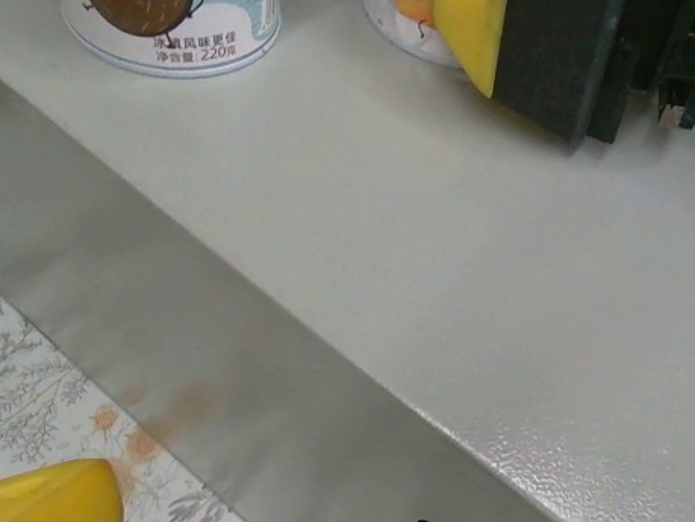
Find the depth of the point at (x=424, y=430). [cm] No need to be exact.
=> 15 cm
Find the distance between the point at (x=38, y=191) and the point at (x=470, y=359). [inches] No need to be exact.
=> 7 in
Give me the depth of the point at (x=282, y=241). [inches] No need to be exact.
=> 7 in
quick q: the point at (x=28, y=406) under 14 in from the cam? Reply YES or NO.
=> NO
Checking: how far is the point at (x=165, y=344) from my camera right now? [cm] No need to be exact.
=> 26 cm
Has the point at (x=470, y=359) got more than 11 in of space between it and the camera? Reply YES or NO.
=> NO
